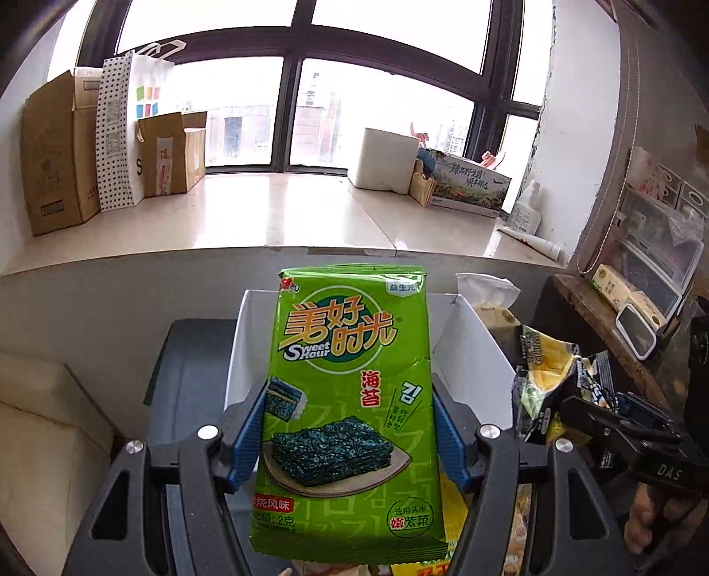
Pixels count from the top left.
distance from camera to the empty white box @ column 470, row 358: 33.7 cm
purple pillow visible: nope
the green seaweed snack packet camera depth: 10.2 cm
